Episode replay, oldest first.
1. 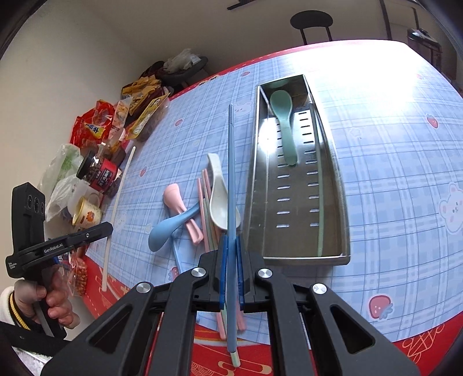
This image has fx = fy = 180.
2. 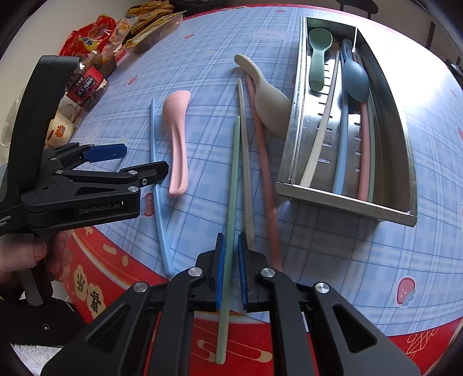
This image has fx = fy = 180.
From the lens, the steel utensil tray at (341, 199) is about 0.08 m away.
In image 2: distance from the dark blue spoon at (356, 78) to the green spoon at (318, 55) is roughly 0.06 m
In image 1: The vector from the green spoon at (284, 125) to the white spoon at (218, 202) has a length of 0.14 m.
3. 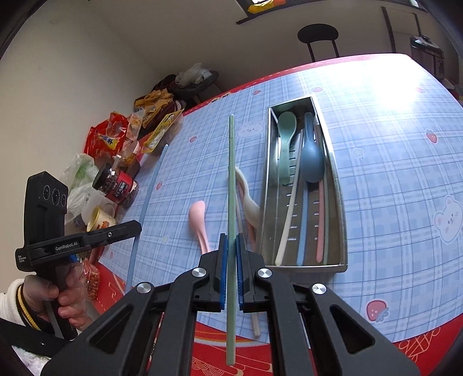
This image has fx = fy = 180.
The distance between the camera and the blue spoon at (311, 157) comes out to 0.22 m.
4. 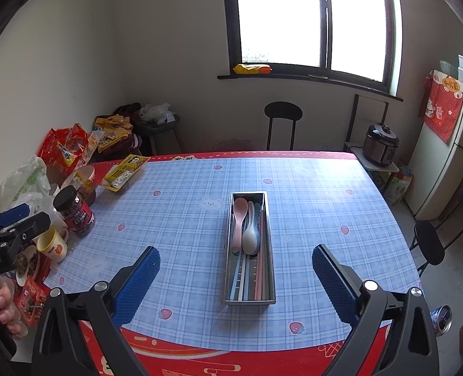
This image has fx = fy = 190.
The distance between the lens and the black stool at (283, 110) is 1.10 m.
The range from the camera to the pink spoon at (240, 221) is 0.44 m.
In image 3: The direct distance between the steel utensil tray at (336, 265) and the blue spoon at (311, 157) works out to 0.14 m.
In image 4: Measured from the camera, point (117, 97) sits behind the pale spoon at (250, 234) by 0.70 m.
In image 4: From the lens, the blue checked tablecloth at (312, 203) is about 0.49 m away.
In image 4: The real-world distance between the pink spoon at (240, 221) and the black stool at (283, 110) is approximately 0.93 m.
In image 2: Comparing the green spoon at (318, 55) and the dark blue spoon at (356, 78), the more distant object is the green spoon.
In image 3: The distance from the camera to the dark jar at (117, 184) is 0.45 m.
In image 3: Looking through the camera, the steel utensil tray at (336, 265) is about 0.13 m away.
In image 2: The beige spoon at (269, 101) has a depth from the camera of 0.13 m.
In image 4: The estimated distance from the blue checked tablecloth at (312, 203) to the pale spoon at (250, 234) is 0.21 m.
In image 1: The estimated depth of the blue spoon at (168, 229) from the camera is 0.24 m.
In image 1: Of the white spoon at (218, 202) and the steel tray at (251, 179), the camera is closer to the steel tray.
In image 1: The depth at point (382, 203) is 0.14 m.
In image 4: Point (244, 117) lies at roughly 1.32 m from the camera.
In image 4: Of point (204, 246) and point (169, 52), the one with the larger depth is point (169, 52).
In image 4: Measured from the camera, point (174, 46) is 0.98 m away.
